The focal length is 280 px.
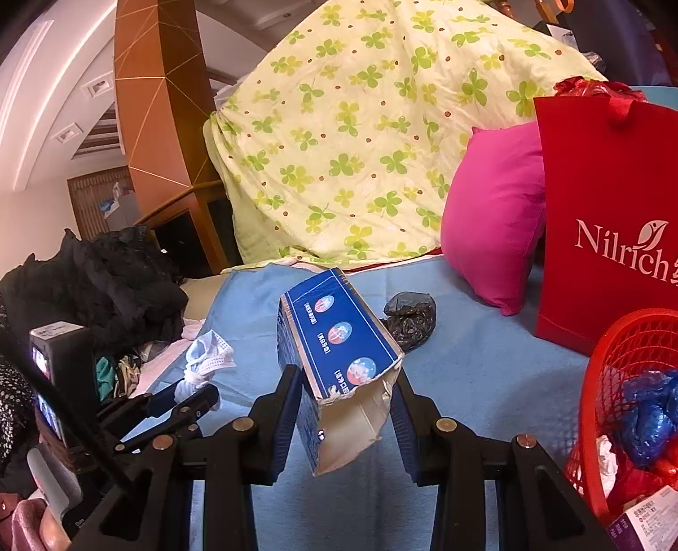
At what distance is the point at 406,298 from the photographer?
435mm

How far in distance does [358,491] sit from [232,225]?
123.2cm

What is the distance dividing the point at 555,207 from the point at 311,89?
1060mm

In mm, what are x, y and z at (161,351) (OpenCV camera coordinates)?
(-550, 224, 701)

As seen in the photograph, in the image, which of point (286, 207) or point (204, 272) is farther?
point (204, 272)

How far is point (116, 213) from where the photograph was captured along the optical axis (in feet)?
10.44

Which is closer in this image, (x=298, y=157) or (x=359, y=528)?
(x=359, y=528)

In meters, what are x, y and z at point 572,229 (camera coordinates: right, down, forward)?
(0.269, -0.061, 0.231)

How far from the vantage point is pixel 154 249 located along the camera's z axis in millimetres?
1015

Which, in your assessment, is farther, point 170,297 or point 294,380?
point 170,297

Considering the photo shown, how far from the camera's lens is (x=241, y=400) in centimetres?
40.6

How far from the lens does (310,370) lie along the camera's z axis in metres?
0.10

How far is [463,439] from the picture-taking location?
6.3cm

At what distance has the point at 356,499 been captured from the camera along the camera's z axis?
20.7 centimetres

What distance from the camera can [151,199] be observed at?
1.05 meters

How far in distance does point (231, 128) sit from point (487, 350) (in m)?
1.28

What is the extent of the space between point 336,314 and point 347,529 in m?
0.23

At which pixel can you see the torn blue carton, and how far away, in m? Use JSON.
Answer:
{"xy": [336, 340], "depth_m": 0.108}
